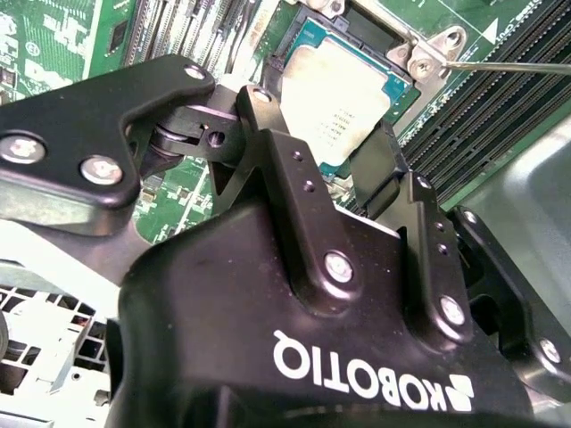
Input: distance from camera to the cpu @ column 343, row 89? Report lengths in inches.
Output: 5.2 in
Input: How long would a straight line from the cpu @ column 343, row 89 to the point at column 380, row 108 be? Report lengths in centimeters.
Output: 1.6 cm
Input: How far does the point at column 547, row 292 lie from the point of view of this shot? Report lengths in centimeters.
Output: 12.8 cm
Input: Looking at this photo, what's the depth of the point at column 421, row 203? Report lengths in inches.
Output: 3.8 in
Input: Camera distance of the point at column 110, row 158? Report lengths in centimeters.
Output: 6.2 cm
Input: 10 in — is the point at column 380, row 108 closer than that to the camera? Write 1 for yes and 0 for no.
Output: 1
